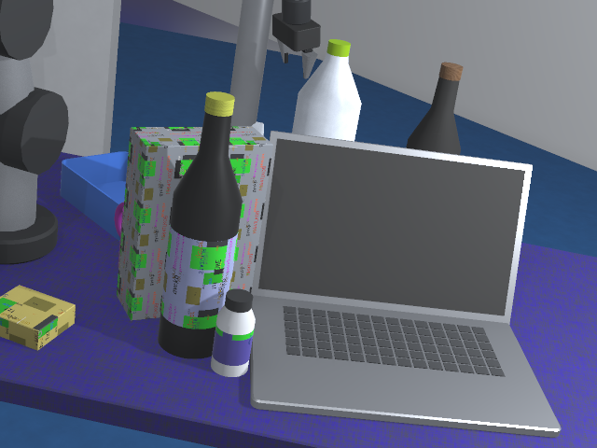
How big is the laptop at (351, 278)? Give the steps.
True size ~ 34.3 cm
Endpoints: (255, 269), (513, 293)
Size in the image = sqrt((513 - 255)**2 + (293 - 269)**2) = 259 px
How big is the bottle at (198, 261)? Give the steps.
True size ~ 30.6 cm
Endpoints: (185, 358), (222, 92)
Size in the image = sqrt((222 - 185)**2 + (358 - 92)**2) = 269 px
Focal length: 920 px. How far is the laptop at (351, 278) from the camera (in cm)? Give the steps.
Distance from the camera = focal length * true size / size in the image = 920 * 34.3 / 259 = 121.8 cm
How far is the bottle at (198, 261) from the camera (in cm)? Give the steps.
Distance from the camera = focal length * true size / size in the image = 920 * 30.6 / 269 = 104.7 cm
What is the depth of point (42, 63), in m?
3.44
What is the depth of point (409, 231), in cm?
119.7
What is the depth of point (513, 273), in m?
1.22
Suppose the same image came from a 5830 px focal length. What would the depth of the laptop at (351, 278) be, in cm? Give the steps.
Distance from the camera = focal length * true size / size in the image = 5830 * 34.3 / 259 = 772.1 cm
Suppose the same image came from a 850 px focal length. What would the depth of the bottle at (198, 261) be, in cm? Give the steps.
Distance from the camera = focal length * true size / size in the image = 850 * 30.6 / 269 = 96.7 cm
